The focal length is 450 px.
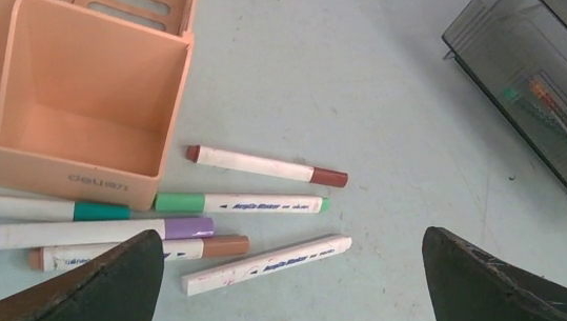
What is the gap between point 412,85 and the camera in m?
0.467

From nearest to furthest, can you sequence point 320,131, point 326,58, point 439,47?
1. point 320,131
2. point 326,58
3. point 439,47

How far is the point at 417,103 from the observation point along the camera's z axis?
454 mm

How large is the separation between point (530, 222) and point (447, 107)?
0.140 m

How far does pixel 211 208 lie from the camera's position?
0.966ft

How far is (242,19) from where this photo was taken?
0.416 meters

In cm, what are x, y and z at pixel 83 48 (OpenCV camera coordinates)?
(-10.9, -6.1, 25.2)

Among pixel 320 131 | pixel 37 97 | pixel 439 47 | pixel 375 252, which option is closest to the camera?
pixel 37 97

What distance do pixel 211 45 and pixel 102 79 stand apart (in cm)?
13.1

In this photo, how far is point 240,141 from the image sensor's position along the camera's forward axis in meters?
0.342

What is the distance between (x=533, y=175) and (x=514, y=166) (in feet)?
0.086

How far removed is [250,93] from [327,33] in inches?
5.13

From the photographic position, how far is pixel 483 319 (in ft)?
0.326

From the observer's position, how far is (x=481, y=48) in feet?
1.315

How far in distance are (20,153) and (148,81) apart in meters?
0.080

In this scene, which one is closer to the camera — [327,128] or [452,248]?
[452,248]

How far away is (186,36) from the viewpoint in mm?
251

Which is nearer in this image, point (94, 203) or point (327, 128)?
point (94, 203)

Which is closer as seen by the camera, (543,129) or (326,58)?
(543,129)

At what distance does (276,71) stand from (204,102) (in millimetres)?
80

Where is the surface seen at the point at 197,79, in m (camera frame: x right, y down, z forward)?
(-0.067, -0.063, 0.358)

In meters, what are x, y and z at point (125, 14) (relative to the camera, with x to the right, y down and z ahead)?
(-0.123, -0.114, 0.362)

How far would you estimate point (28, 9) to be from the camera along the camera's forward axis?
0.232 metres
